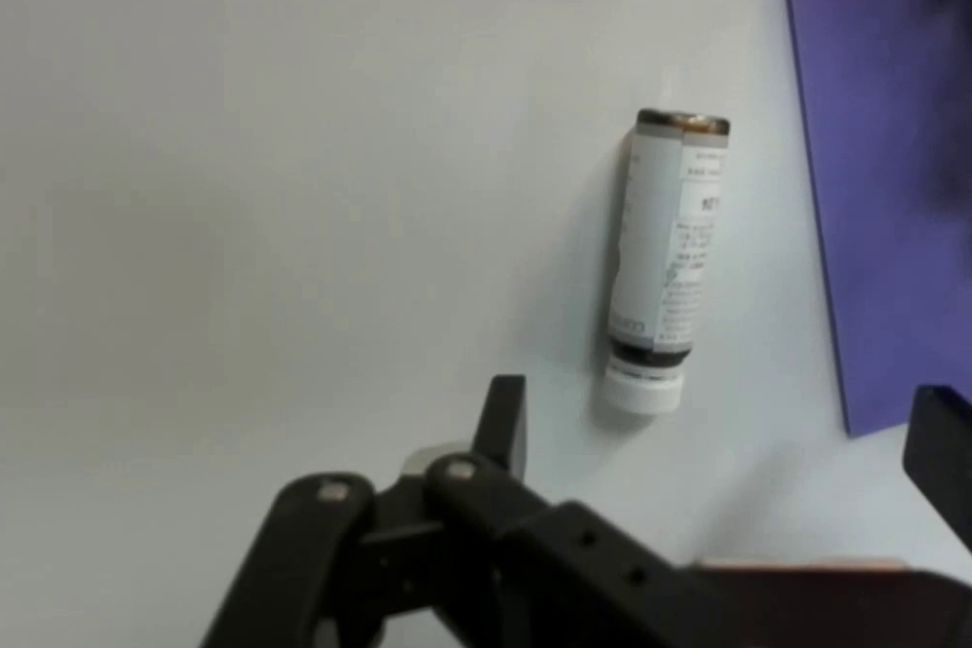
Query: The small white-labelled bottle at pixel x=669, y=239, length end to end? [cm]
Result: Estimated 7.9 cm.
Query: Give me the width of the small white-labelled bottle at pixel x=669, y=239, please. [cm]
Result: 2.2 cm, roughly.
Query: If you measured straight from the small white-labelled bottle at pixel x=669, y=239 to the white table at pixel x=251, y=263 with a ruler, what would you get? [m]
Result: That's roughly 0.109 m.
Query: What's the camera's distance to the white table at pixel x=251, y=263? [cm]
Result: 18.8 cm, roughly.
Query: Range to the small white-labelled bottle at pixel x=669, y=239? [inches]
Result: The small white-labelled bottle at pixel x=669, y=239 sits about 6.9 in away.
